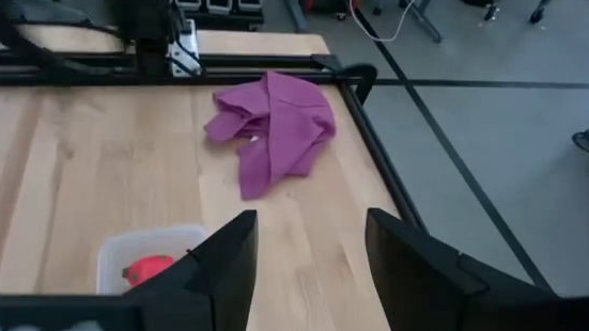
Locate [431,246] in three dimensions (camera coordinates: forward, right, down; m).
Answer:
(0.078, 0.030, 0.018)

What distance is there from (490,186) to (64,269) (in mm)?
2001

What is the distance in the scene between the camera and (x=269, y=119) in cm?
57.6

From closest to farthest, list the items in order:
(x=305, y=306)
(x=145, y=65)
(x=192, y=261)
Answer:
(x=192, y=261) < (x=305, y=306) < (x=145, y=65)

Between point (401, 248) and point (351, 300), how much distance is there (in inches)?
15.87

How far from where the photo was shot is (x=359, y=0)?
2914mm

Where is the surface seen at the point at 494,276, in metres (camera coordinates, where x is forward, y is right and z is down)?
(0.065, 0.037, 0.020)

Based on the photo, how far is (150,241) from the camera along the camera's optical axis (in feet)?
1.297

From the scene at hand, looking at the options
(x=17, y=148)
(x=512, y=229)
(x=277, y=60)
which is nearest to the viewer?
(x=17, y=148)

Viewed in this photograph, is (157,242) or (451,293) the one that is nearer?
(451,293)

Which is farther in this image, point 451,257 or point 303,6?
point 303,6

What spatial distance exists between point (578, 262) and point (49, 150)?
215.3cm

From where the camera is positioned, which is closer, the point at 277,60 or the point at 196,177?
the point at 196,177

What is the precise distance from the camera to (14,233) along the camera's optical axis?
0.402 m

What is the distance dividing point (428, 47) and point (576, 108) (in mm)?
1153

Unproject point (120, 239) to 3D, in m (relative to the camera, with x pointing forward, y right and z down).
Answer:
(0.376, -0.196, 0.083)

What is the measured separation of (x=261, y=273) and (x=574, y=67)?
370.7cm

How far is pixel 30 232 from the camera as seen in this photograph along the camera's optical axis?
40.7 cm

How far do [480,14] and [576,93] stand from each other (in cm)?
117.4

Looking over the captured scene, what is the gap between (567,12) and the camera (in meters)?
3.857

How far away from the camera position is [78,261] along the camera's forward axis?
0.401m

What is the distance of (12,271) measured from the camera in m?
0.377

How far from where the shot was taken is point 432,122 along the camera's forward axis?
7.055 feet
